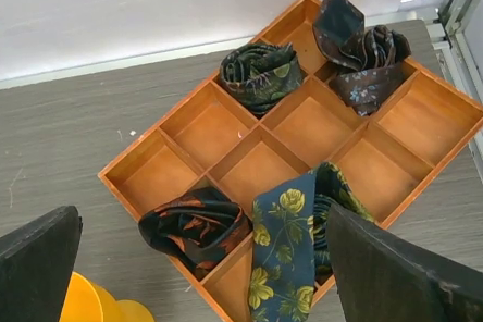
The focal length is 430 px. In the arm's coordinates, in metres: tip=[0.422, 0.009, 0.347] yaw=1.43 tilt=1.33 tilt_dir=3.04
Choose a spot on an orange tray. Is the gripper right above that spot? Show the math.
Orange tray: pixel (209, 143)
Where the gripper would land: (253, 316)
Error right in the picture ~ -0.045 m
Error up in the picture ~ 0.207 m
Picture right, in the arm's axes = (cos(yaw), sin(yaw)) = (cos(1.43), sin(1.43)) = (0.140, 0.990)
Picture up, in the arm's axes = (-sin(yaw), cos(yaw)) = (-0.990, 0.140)
Move = error right * picture right + error up * picture up = -0.045 * (0.140, 0.990) + 0.207 * (-0.990, 0.140) = (-0.211, -0.016) m
New position = tip + move = (0.422, 0.009) + (-0.211, -0.016) = (0.211, -0.007) m
Distance to move = sqrt((-0.211)**2 + (-0.016)**2) = 0.212 m
Lined up (within 0.02 m)? 0.212 >= 0.02, so no
